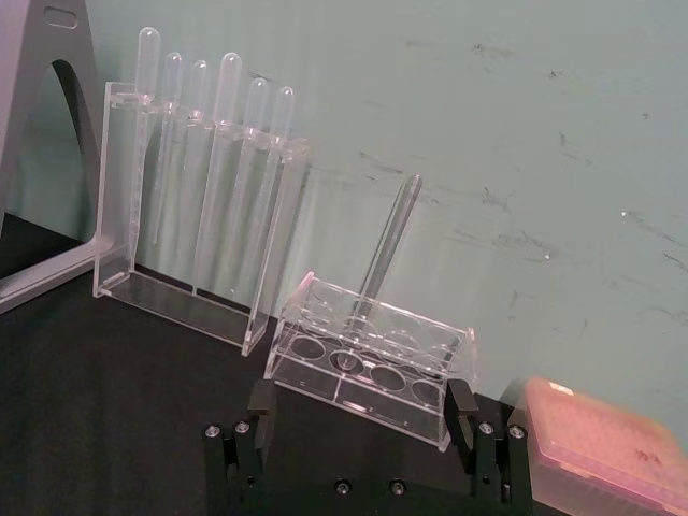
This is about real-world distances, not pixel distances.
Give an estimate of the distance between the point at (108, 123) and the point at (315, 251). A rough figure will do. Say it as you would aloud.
One hundred ninety-seven millimetres.
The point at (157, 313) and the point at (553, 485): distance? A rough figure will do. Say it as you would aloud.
Three hundred forty-three millimetres.
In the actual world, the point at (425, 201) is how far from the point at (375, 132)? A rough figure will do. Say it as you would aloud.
Seventy millimetres.
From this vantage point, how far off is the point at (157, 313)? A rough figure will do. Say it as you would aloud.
Three hundred seventy-eight millimetres.
